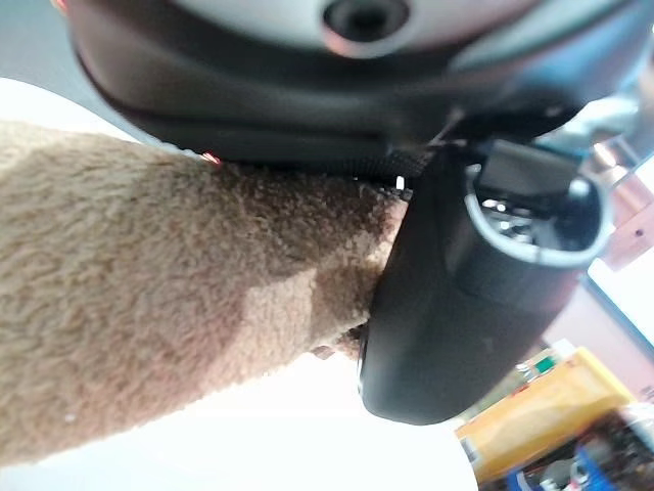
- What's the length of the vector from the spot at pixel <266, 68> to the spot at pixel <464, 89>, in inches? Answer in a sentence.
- The spot at pixel <266, 68> and the spot at pixel <464, 89> sit about 1 in from each other.
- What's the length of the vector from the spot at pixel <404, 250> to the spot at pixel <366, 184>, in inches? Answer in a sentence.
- The spot at pixel <404, 250> and the spot at pixel <366, 184> sit about 1 in from each other.
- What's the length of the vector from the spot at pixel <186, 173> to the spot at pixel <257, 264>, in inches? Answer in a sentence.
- The spot at pixel <186, 173> and the spot at pixel <257, 264> sit about 1 in from each other.
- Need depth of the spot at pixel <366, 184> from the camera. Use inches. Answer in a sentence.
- The estimated depth of the spot at pixel <366, 184> from the camera is 3 in.
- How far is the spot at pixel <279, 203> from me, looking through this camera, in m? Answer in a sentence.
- The spot at pixel <279, 203> is at a depth of 0.07 m.
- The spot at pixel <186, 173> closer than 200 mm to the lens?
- Yes.
